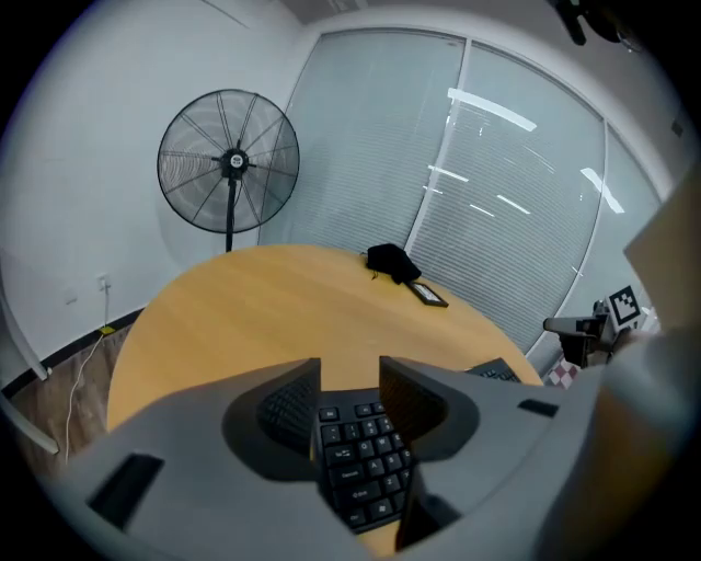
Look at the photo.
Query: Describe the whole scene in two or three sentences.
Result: A gripper reaches over a round, light brown table in a room with white walls, with black keys between its jaws. A black fan stands beyond the table, near large glass panels with blinds. A dark cloth-like item and a small framed object lie near the table's far edge, and another device with a square black-and-white marker is visible at the right.
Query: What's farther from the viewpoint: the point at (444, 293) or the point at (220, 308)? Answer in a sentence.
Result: It would be the point at (444, 293).
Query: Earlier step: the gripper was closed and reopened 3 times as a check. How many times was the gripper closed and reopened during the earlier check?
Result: 3 times
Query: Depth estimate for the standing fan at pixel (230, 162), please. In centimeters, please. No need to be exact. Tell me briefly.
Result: Approximately 63 cm.
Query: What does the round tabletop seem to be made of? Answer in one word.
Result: Wood
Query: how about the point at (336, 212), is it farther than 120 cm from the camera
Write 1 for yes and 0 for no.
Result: 0
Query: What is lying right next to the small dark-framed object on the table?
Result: A black, cloth-like item
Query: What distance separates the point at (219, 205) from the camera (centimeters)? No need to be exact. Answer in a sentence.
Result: It's roughly 72 cm from the lens.
